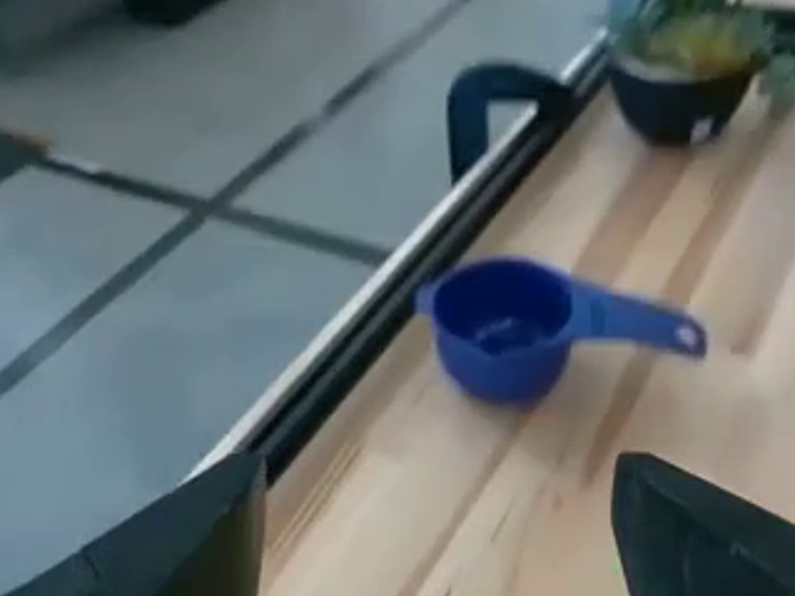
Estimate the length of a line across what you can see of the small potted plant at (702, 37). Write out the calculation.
True size: about 10.8 cm
Endpoints: (612, 80), (756, 12)
Size in pixels = sqrt((756 - 612)^2 + (80 - 12)^2) = 159 px
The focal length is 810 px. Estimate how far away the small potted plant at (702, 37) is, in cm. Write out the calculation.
Depth = focal length * true size / size in pixels = 810 * 10.8 / 159 = 55.0 cm
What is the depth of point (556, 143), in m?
0.606
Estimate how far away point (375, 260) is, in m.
2.016
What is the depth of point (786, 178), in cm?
53.6
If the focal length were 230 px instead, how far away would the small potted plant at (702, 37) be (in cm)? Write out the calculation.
Depth = focal length * true size / size in pixels = 230 * 10.8 / 159 = 15.6 cm
